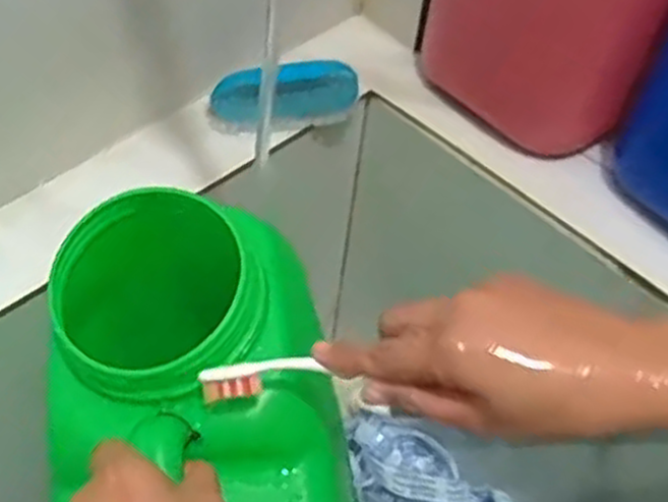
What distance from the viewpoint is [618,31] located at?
20.35 inches

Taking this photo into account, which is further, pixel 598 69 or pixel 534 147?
pixel 534 147

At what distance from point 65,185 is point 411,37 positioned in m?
0.343

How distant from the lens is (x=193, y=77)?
0.657 metres

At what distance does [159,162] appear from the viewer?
64.1 cm

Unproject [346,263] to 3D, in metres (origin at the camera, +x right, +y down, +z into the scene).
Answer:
(0.011, 0.012, 0.880)

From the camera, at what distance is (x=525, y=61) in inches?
22.83

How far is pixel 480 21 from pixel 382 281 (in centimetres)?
35.6

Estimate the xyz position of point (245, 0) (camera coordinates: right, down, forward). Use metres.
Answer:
(-0.075, -0.210, 0.659)

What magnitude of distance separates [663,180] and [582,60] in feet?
0.370

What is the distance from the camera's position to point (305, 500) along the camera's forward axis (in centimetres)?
44.8

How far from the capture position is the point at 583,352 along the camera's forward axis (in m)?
0.361

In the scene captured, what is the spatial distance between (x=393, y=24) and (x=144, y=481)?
1.686 ft

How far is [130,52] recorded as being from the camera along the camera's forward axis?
24.02 inches

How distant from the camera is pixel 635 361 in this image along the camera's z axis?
35.7 centimetres

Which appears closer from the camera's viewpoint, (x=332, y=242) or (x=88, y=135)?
(x=88, y=135)

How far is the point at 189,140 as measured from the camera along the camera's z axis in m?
0.655

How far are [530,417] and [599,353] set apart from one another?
0.132ft

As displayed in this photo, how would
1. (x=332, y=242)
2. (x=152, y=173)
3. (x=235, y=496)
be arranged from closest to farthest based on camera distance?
(x=235, y=496)
(x=152, y=173)
(x=332, y=242)

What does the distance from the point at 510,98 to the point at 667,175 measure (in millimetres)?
122

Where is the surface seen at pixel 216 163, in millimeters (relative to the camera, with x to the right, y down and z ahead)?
(-96, -71, 638)

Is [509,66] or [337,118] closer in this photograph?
[509,66]

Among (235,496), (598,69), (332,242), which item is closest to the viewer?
(235,496)
